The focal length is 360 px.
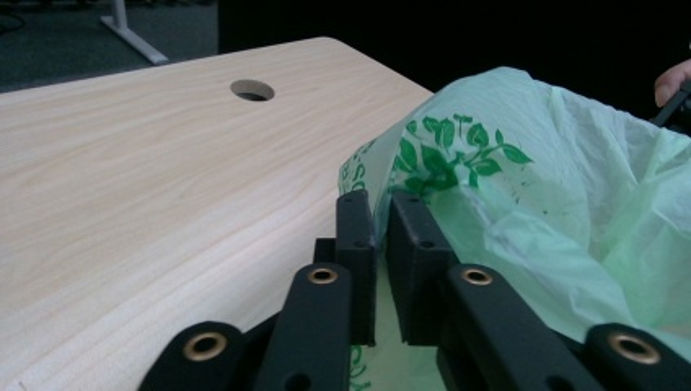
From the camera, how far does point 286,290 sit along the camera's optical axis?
23.4cm

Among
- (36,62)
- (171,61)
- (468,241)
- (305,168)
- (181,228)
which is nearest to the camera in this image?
(468,241)

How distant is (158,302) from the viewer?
0.206 meters

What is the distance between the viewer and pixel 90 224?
0.230m

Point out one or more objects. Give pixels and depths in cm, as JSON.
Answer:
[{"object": "bag", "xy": [571, 202], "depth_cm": 15.7}]

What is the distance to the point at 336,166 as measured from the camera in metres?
0.346

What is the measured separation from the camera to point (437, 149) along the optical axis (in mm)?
139

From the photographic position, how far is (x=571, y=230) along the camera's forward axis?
0.152m

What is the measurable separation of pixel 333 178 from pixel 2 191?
236mm

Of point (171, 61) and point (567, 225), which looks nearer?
point (567, 225)

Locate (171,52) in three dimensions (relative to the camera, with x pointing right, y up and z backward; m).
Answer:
(-0.867, 0.713, -1.754)

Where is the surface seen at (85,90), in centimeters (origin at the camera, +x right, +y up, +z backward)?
(-24.1, 9.8, -32.6)

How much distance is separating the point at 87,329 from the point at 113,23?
2072mm

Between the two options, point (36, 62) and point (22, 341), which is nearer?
point (22, 341)

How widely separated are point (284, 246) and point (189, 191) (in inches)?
3.42

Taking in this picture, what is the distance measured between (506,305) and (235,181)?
10.40 inches

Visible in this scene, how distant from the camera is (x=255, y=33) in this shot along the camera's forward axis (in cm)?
150.1

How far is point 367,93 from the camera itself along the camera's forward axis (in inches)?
18.87
